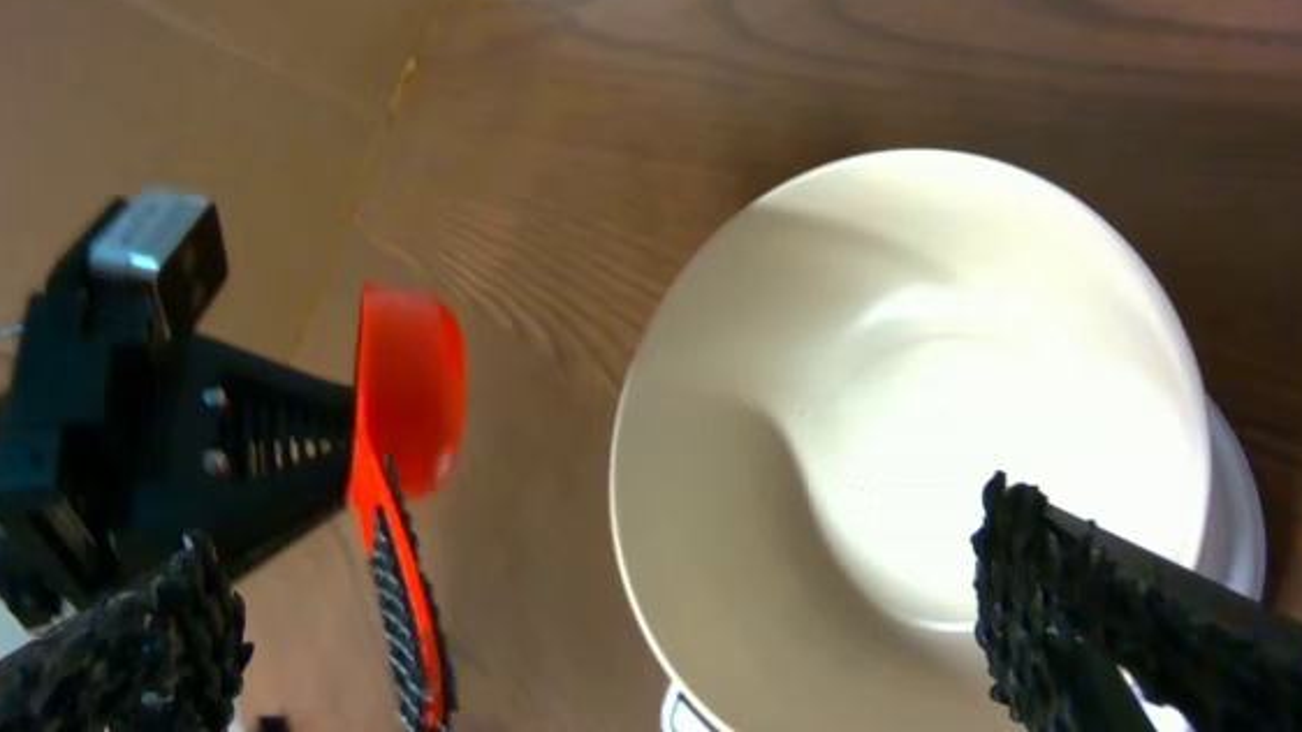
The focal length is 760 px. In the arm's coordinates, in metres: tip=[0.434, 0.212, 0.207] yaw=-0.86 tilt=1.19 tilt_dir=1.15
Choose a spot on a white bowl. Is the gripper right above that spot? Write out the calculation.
White bowl: at (913, 337)
Spot straight below the gripper: (1119, 705)
Gap right in the picture ~ -0.013 m
Gap up in the picture ~ 0.110 m
Picture right, in the arm's axes = (cos(yaw), sin(yaw)) = (cos(-0.86), sin(-0.86)) = (0.652, -0.758)
Picture up, in the arm's axes = (-sin(yaw), cos(yaw)) = (0.758, 0.652)
Move = gap right * picture right + gap up * picture up = -0.013 * (0.652, -0.758) + 0.110 * (0.758, 0.652) = (0.075, 0.082) m
New position = tip + move = (0.434, 0.212) + (0.075, 0.082) = (0.509, 0.294) m
Length of the move = sqrt(0.075**2 + 0.082**2) = 0.111 m
Lined up (within 0.02 m)? 0.111 >= 0.02, so no
